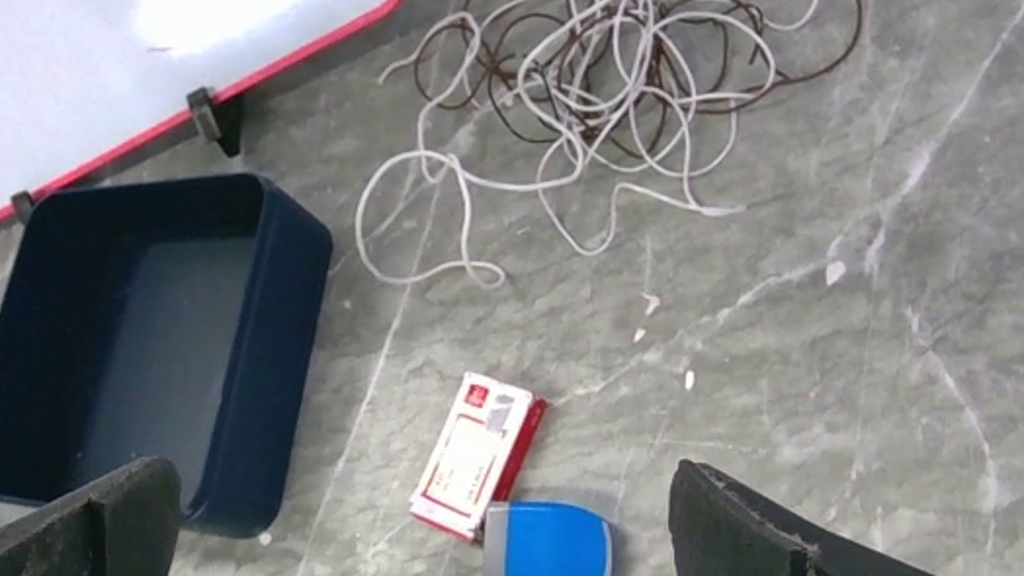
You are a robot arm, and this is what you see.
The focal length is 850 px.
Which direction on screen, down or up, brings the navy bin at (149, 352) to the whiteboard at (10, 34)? up
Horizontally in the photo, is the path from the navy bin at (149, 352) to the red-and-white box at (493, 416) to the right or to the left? right
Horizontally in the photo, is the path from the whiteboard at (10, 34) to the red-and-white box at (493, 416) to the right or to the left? right
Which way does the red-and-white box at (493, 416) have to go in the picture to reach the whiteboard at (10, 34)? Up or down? up
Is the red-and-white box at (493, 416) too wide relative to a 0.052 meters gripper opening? no
